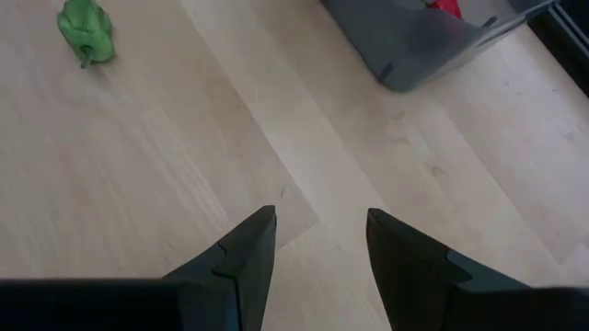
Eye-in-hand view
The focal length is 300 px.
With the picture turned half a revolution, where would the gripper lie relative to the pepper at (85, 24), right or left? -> left
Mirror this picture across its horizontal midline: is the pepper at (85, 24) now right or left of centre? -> left
